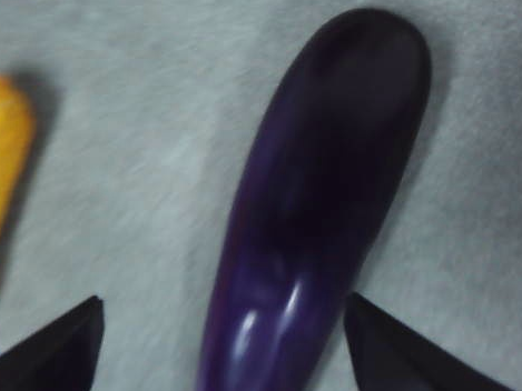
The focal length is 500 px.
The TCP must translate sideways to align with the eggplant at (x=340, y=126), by 3.6 cm to the right.
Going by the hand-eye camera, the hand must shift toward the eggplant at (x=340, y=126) up.
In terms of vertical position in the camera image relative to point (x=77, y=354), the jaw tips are further up.
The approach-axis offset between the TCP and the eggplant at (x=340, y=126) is 5.3 cm.
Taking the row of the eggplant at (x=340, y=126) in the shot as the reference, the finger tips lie below it.
